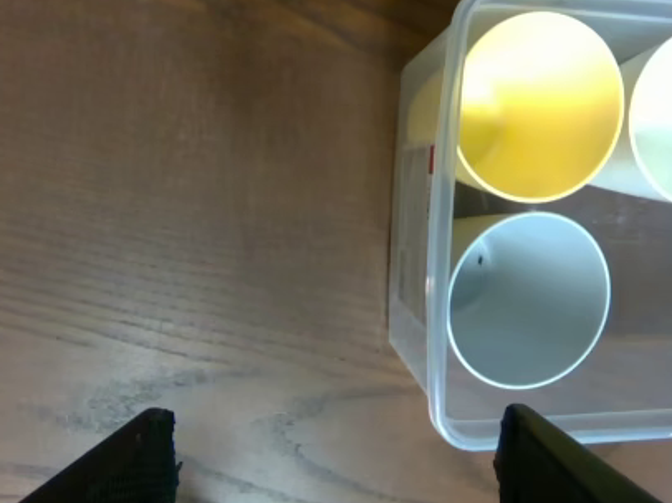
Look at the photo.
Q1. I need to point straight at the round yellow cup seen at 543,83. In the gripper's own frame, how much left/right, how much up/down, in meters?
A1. It's 0.109 meters right and 0.027 meters up.

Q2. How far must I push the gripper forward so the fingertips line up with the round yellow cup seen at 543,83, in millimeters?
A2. About 205 millimeters.

